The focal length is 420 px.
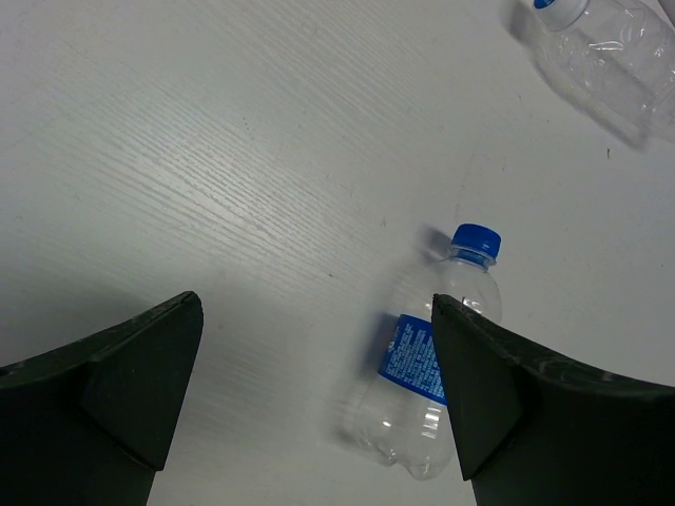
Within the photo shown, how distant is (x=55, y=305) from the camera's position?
0.656 feet

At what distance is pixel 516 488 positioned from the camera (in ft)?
0.273

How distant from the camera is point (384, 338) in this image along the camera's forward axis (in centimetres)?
28.5

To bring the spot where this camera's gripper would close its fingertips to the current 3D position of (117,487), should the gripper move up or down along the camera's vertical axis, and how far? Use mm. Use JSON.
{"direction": "down", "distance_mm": 35}

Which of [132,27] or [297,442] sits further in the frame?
[297,442]

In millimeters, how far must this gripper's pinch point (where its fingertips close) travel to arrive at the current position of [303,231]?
111

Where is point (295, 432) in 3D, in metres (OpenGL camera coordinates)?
(-0.021, -0.111, -0.260)

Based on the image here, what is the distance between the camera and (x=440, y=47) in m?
0.293

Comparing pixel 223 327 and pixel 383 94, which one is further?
pixel 383 94

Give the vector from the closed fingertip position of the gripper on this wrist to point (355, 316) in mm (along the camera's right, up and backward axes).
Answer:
(23, -23, -125)

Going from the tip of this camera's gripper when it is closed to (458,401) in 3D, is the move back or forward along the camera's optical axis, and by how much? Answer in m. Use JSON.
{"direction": "back", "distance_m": 0.031}

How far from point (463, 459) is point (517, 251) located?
0.857 feet

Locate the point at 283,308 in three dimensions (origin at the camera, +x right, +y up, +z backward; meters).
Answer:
(-0.028, -0.031, -0.252)

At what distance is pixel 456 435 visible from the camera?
0.393 ft

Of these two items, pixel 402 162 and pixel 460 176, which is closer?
pixel 402 162

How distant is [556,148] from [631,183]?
0.383 feet

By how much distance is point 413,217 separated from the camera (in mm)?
291

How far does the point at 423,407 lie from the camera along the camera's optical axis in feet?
0.772

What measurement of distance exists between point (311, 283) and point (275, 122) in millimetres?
99

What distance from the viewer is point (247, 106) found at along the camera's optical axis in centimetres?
23.6

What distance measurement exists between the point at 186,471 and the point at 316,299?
123mm

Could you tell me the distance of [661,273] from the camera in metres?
0.438

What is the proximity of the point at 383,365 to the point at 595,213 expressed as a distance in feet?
0.894

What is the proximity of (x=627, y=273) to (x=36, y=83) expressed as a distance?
496 millimetres

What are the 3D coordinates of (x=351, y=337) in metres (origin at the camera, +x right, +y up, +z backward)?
(0.015, -0.053, -0.274)

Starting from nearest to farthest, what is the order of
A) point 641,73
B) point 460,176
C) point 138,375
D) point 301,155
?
point 138,375 → point 301,155 → point 460,176 → point 641,73

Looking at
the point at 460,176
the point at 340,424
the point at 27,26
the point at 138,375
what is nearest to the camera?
the point at 138,375
